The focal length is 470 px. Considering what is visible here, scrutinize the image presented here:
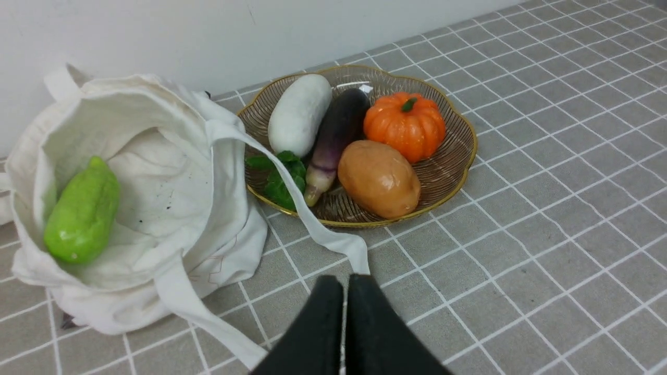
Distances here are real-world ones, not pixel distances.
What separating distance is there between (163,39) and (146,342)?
316 millimetres

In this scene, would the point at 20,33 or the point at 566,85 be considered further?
the point at 566,85

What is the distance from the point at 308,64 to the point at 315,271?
33.0 cm

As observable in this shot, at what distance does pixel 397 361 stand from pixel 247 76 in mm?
550

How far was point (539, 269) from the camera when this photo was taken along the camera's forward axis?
15.95 inches

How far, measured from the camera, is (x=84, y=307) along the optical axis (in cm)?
33.2

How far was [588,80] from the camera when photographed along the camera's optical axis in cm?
62.9

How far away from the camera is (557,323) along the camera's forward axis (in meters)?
0.370

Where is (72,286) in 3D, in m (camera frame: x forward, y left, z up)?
(0.332, 0.184, -0.065)

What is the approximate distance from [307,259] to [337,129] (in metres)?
0.134

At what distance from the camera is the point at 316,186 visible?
432mm

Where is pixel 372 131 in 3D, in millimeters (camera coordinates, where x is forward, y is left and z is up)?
(463, -37, 61)

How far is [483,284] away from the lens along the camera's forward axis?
39.1cm

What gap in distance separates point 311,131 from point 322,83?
65 millimetres

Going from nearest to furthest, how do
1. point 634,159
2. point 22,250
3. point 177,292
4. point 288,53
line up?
point 177,292 < point 22,250 < point 634,159 < point 288,53

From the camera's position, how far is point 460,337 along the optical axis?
0.357 m

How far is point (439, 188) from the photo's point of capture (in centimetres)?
44.9

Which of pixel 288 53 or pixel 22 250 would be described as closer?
pixel 22 250

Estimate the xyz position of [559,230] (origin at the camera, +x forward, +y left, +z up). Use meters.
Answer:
(0.439, -0.208, -0.034)

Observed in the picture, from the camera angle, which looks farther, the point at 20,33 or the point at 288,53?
the point at 288,53

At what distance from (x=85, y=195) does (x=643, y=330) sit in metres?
0.444

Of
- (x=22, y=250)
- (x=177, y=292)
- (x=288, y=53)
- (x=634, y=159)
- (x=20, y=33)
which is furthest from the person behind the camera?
(x=288, y=53)

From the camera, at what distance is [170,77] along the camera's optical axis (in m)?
0.533
